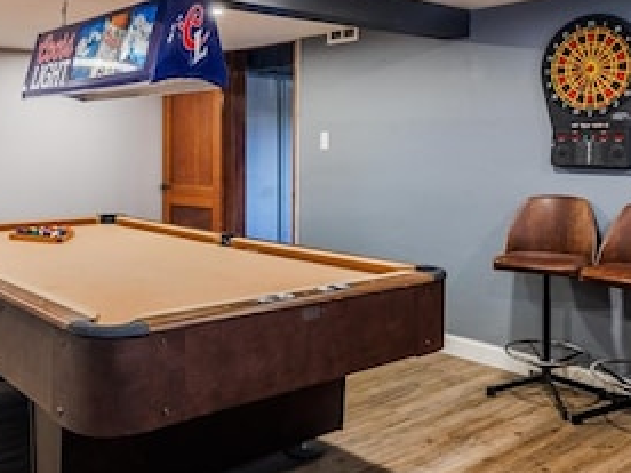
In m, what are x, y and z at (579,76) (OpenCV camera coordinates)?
(1.45, -0.89, 4.00)

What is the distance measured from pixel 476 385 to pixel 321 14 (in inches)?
88.9

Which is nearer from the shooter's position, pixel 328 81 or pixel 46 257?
pixel 46 257

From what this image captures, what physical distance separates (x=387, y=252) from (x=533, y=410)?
1566 mm

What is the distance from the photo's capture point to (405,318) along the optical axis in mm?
2638

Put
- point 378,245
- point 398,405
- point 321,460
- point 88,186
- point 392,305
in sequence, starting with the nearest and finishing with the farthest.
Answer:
point 392,305
point 321,460
point 398,405
point 378,245
point 88,186

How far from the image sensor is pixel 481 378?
4.39 m

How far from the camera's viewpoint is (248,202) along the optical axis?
6690 mm

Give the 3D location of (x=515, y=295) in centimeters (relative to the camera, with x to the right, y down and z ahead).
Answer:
(120, 34, 449)

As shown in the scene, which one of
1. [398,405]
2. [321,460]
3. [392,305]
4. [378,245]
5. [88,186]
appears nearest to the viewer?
[392,305]

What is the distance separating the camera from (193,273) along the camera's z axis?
9.86ft

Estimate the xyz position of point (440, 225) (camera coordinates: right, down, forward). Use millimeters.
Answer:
(808, -90, 4793)

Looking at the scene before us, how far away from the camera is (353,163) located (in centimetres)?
528

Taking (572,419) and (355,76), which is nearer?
(572,419)

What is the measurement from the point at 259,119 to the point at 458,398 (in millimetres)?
3634

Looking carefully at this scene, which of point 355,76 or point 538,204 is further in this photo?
point 355,76

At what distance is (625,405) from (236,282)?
2271 mm

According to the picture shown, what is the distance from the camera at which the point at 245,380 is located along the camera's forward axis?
2168 mm

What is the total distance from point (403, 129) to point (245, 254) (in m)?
1.88

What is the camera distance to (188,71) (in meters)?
2.94

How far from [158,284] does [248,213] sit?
3963 mm

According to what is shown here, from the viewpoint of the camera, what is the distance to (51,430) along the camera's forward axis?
248 centimetres

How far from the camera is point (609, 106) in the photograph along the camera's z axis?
392 cm
